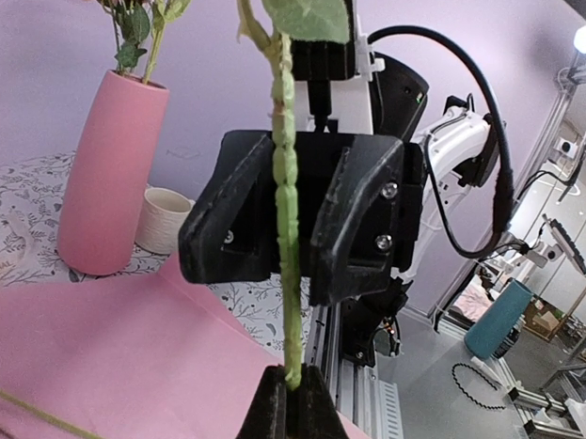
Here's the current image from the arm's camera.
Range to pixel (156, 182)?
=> 0.806m
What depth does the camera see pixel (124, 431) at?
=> 0.233m
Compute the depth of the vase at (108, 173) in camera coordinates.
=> 0.341m
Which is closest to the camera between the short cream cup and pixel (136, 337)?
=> pixel (136, 337)
